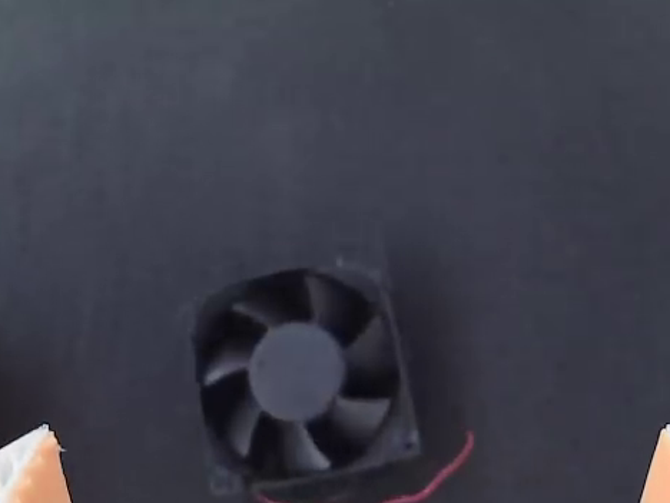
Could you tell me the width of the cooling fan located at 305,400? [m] 0.089 m.
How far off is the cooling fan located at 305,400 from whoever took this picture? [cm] 33.8 cm.
